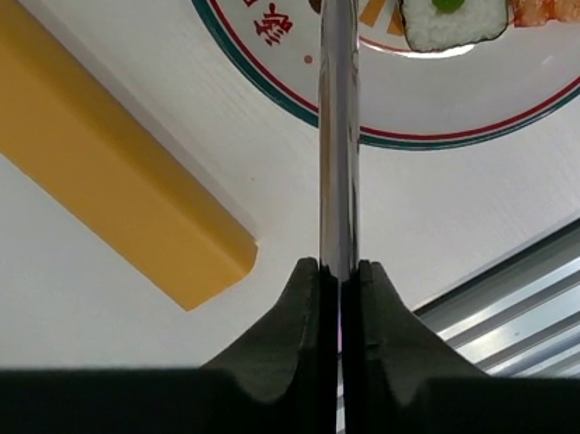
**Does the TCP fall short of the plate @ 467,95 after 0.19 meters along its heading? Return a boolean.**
False

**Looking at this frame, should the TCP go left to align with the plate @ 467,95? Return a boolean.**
False

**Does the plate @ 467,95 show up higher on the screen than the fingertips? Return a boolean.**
True

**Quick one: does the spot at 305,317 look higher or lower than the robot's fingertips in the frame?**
Lower

